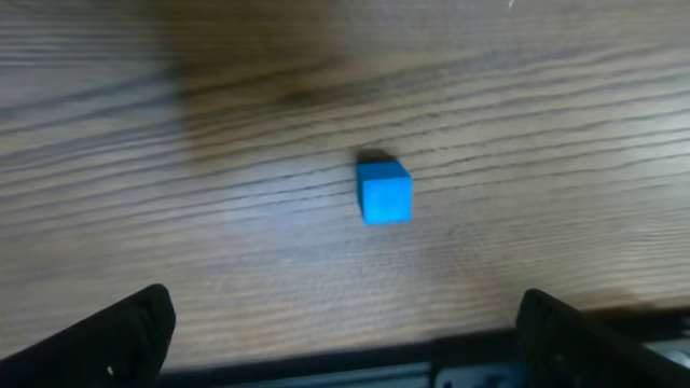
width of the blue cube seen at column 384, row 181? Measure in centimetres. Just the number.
2.9

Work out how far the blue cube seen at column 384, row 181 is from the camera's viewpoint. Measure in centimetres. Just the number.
18.6

